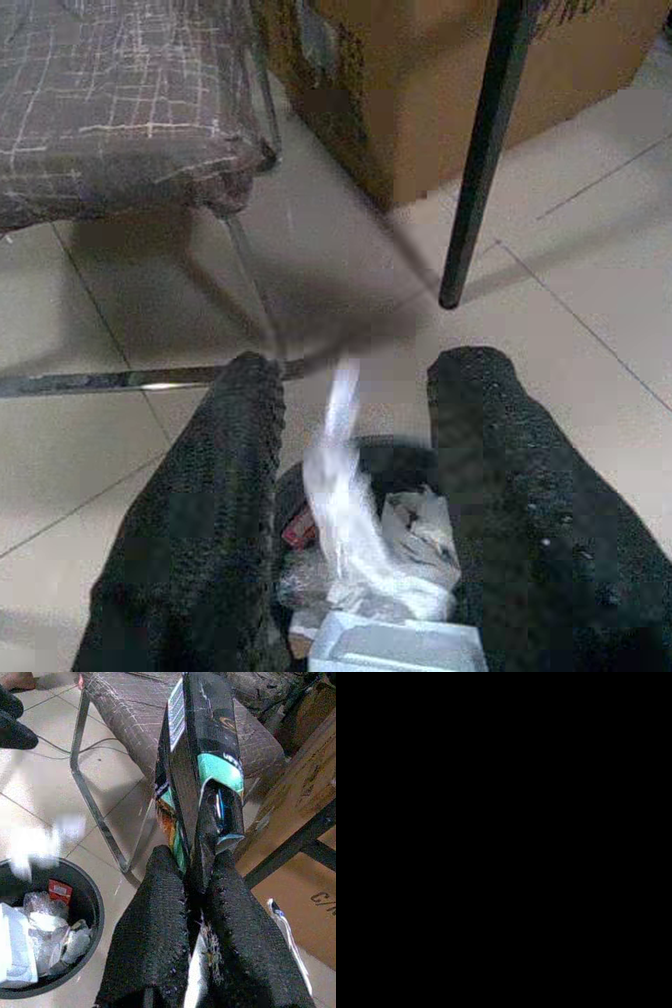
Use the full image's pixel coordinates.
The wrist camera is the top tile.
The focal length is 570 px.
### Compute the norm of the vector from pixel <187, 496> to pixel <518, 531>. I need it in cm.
3.7 cm.

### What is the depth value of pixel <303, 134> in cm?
86.2 cm.

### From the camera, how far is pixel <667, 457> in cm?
65.8 cm.

